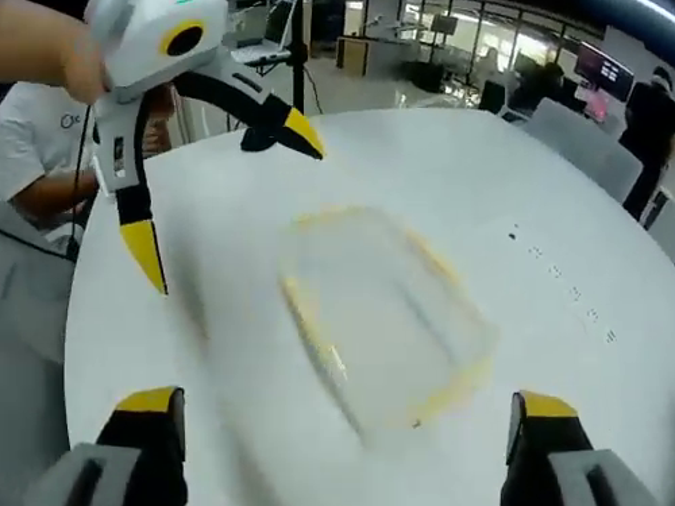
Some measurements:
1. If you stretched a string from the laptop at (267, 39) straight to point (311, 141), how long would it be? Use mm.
719
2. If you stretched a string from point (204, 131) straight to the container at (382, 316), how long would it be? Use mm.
2447
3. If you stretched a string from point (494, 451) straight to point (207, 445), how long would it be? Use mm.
232
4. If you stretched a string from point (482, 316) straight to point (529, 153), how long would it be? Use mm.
611
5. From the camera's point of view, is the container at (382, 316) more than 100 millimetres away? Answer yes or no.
Yes
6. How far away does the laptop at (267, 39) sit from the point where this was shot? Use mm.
652
